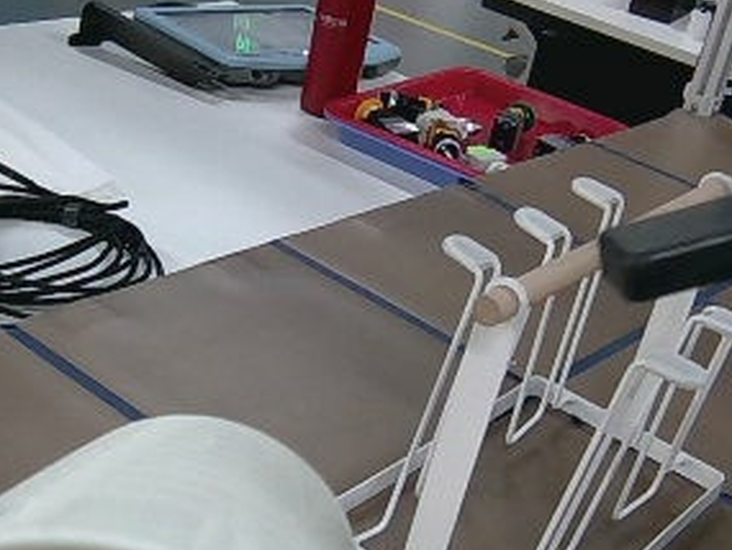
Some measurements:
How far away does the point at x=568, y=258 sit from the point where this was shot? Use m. 0.530
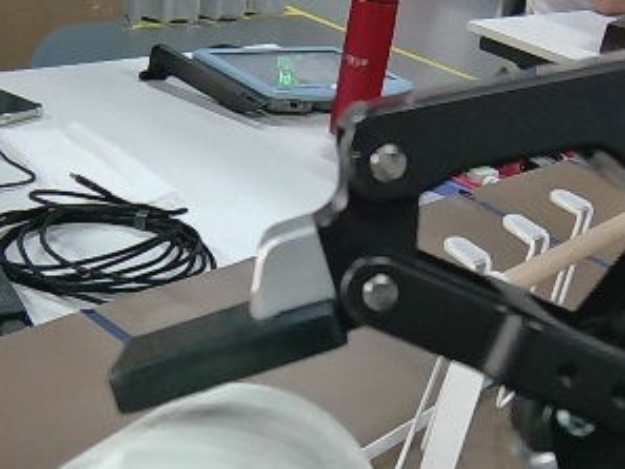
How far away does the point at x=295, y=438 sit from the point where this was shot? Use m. 0.177
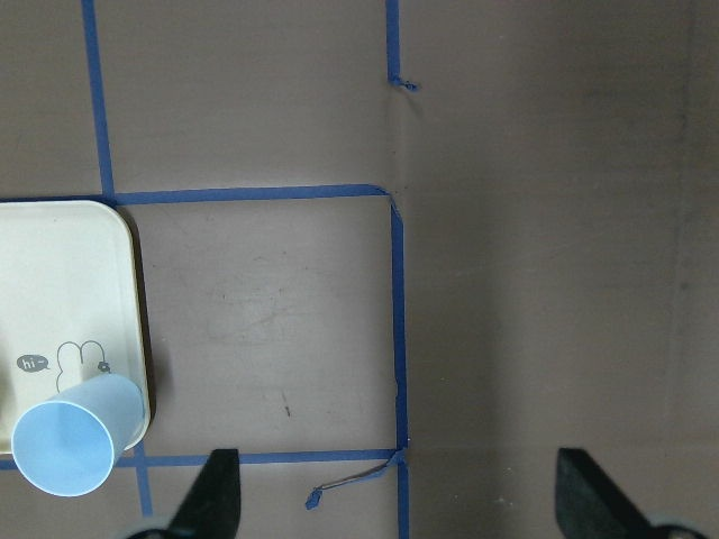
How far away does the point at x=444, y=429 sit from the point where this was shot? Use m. 0.470
